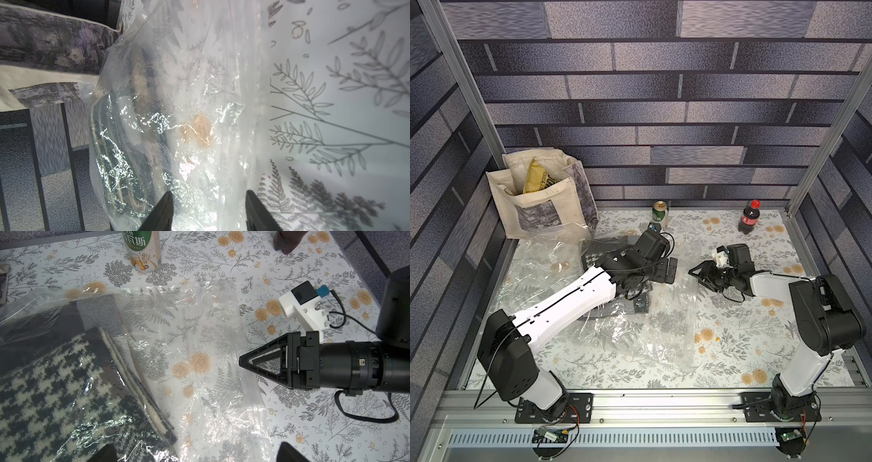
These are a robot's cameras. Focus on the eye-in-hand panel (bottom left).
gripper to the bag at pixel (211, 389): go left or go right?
Should be right.
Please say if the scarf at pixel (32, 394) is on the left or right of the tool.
For the scarf at pixel (32, 394), it's left.
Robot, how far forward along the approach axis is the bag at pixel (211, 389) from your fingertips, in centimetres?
Roughly 18.7 centimetres ahead of the tips.
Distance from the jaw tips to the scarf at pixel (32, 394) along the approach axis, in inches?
About 3.3 inches along the axis.
